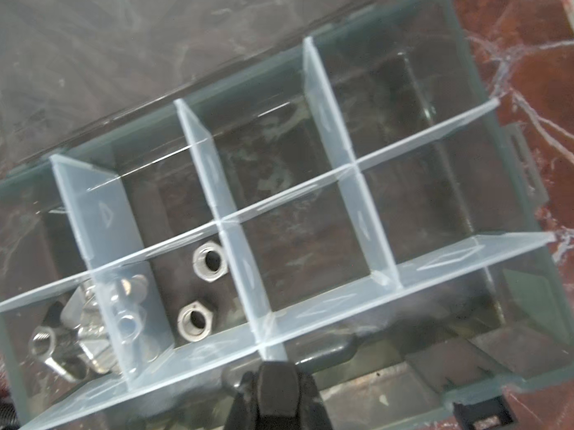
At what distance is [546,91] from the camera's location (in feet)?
0.637

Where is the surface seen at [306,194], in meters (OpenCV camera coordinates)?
(0.013, -0.013, 0.195)

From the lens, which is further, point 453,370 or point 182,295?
point 182,295

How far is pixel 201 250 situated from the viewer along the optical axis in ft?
0.603

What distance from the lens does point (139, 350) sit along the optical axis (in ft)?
0.508

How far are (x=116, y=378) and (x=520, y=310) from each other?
253 millimetres

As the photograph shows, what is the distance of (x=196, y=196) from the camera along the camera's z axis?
0.646 ft

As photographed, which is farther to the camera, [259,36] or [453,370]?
[259,36]

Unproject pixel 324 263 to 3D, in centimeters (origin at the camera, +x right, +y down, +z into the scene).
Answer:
(2.5, 3.1, 19.1)

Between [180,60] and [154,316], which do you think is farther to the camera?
[180,60]

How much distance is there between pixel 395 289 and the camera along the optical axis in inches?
5.41

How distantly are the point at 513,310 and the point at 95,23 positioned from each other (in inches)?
13.53

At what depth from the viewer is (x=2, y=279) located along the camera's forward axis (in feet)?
0.532

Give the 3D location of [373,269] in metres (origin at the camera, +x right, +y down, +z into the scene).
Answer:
(0.055, 0.033, 0.182)

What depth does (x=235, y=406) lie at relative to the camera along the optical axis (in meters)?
0.074

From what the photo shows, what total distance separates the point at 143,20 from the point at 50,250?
6.84 inches

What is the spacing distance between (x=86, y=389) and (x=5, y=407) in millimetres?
80

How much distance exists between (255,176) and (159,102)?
0.088 meters

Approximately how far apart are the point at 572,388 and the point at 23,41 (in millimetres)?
450

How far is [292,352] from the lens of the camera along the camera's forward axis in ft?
0.623

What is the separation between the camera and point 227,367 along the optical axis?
7.46 inches
